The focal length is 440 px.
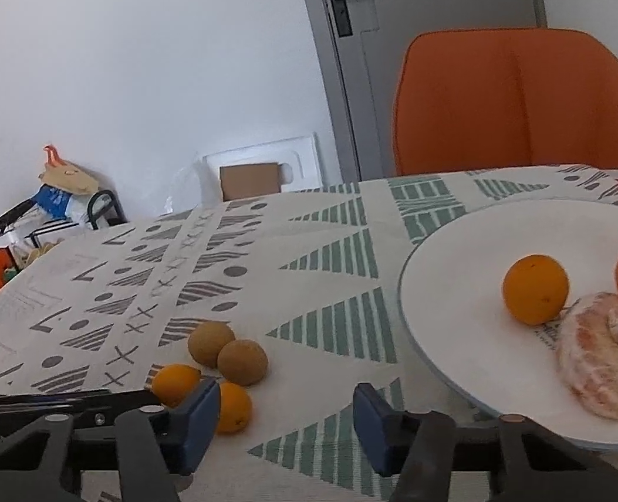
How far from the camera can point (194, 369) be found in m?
0.245

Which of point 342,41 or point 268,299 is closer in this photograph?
point 268,299

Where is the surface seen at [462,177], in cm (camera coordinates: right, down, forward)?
(15.9, -7.7, 43.1)

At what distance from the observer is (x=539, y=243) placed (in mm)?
259

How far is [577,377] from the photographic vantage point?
0.161 meters

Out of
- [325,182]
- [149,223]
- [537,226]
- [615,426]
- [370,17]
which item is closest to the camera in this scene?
[615,426]

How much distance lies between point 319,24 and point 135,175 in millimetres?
988

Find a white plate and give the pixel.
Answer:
[437,274]

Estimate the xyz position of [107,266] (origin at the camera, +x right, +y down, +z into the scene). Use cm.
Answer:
(-20.4, 1.3, 41.2)

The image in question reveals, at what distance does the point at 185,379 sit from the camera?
0.220m

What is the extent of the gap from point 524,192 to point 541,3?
4.633ft

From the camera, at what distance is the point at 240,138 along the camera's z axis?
5.486 ft

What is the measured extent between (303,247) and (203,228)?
140 mm

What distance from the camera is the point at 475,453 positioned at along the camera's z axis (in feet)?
0.258

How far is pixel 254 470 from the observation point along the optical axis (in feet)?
0.578

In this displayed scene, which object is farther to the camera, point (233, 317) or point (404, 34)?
point (404, 34)

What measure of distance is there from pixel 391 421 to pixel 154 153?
5.975 ft

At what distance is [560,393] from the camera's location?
17.0cm
